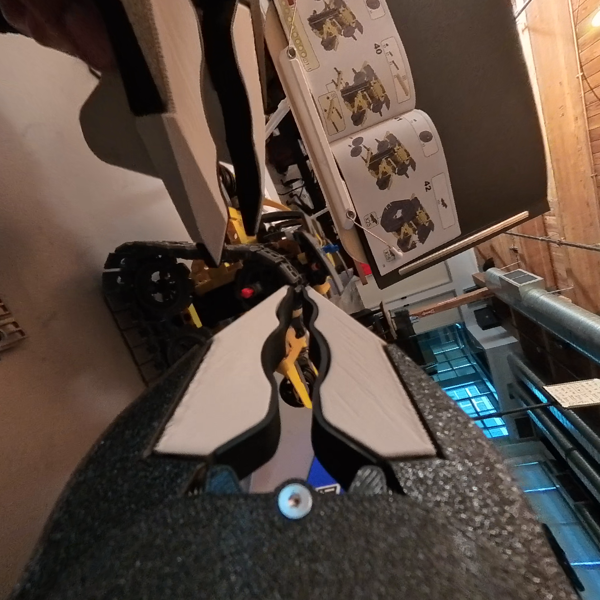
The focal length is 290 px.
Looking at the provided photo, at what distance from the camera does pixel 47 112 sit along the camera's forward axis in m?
0.19

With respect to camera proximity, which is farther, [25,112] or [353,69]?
[353,69]

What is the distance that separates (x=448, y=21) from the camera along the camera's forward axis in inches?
14.95

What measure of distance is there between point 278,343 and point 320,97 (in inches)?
14.38

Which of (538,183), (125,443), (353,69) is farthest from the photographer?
(538,183)

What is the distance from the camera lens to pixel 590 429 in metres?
4.00

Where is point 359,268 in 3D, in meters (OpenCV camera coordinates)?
(0.192, -0.096, 0.930)

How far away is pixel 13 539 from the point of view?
103mm

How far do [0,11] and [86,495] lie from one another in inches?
7.79

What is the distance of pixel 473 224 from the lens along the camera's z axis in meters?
0.41

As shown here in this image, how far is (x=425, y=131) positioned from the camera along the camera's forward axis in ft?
1.22

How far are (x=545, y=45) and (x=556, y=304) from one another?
2.94m

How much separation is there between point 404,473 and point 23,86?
0.901 ft

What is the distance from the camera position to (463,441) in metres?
0.06

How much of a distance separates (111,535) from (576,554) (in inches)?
290.64

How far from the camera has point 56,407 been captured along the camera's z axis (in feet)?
0.43

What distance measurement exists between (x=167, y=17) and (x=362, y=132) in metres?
0.33

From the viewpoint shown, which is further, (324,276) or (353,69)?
(353,69)

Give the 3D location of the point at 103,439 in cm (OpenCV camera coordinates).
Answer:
(-4.5, 3.2, 6.5)

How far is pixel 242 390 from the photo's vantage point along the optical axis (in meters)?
0.08

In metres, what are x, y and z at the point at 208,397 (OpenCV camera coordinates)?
(-0.024, 0.026, 0.075)

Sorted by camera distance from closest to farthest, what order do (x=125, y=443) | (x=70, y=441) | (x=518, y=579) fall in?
(x=518, y=579)
(x=125, y=443)
(x=70, y=441)

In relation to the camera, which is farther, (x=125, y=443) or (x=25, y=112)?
(x=25, y=112)
